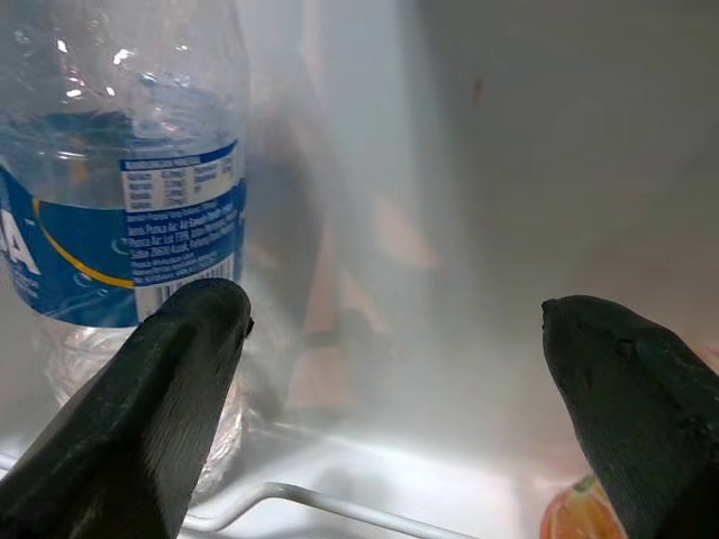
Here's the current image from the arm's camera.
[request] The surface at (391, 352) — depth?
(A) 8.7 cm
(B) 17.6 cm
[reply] (B)
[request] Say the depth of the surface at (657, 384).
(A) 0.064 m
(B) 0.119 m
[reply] (A)
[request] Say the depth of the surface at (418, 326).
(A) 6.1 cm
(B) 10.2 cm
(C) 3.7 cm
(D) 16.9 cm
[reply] (D)
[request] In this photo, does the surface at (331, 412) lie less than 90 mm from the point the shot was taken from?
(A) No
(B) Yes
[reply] (A)
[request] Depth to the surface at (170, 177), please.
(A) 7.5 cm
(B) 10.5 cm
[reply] (B)
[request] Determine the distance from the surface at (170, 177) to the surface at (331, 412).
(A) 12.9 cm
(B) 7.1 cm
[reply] (A)
